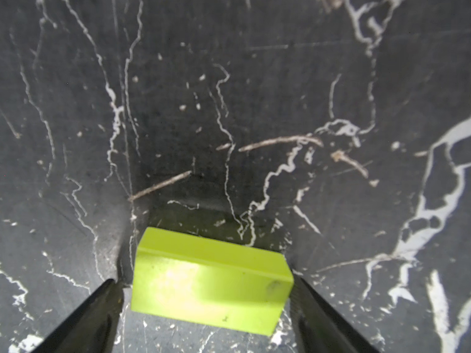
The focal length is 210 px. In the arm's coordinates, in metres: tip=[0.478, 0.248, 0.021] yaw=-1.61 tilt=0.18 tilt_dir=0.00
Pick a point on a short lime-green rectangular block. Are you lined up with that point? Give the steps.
Short lime-green rectangular block: pixel (210, 290)
Where the gripper would land: (208, 288)
Offset right in the image: about 0.001 m
Offset up in the image: about 0.013 m
Image right, in the arm's axes = (cos(yaw), sin(yaw)) = (cos(-1.61), sin(-1.61)) = (-0.039, -0.999)
Image up, in the arm's axes = (-sin(yaw), cos(yaw)) = (0.999, -0.039)
Move = offset right * image right + offset up * image up = 0.001 * (-0.039, -0.999) + 0.013 * (0.999, -0.039) = (0.013, -0.002) m
Target = tip + move = (0.478, 0.248) + (0.013, -0.002) = (0.491, 0.246) m
Distance to move = sqrt(0.013^2 + (-0.002)^2) = 0.013 m
Lined up (within 0.02 m)? 0.013 < 0.02, so yes
